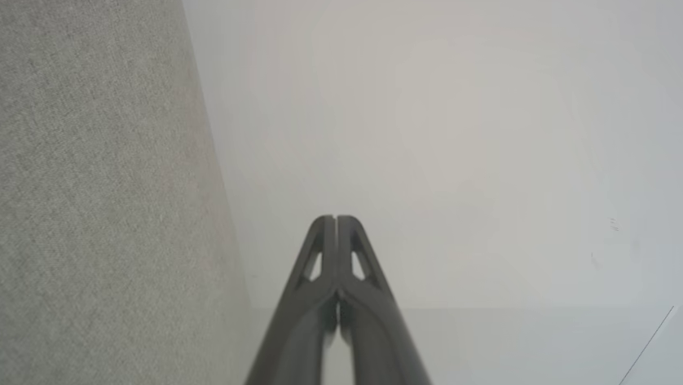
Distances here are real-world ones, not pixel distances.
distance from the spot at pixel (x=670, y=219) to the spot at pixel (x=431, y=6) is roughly 51.2 cm
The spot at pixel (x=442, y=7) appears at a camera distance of 47.9 cm.
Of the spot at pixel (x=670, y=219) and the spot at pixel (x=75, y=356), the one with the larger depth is the spot at pixel (x=670, y=219).
